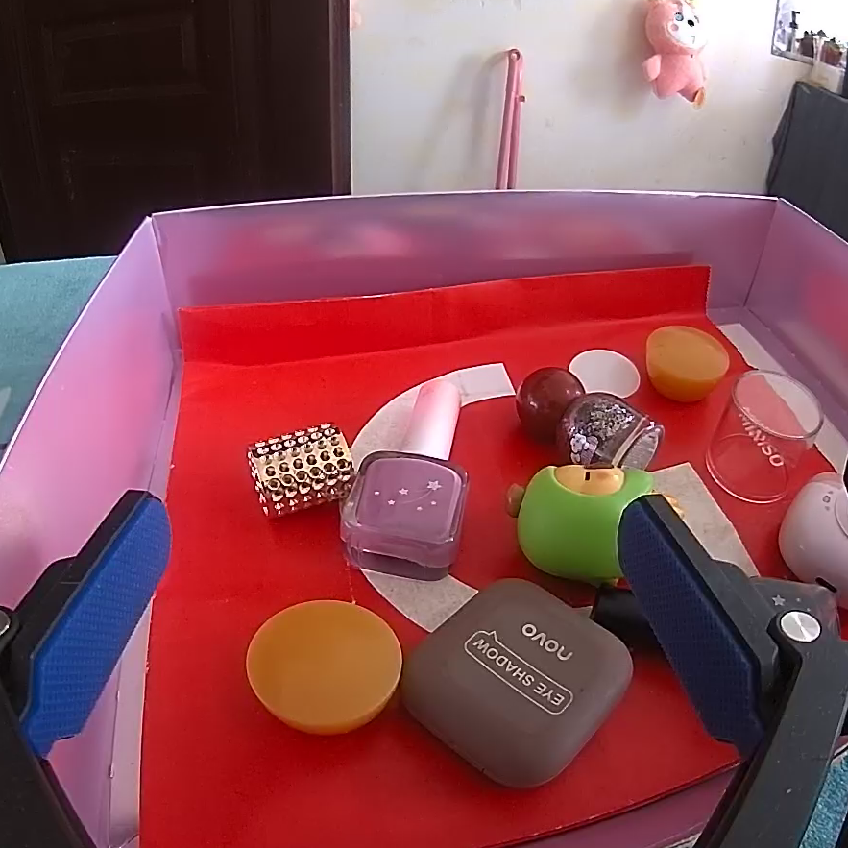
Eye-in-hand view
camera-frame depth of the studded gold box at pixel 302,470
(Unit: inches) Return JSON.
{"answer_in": 7.0}
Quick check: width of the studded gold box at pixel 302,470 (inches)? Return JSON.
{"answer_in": 1.2}
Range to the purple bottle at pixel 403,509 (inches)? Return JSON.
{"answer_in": 6.6}
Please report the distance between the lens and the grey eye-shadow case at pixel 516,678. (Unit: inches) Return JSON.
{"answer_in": 4.8}
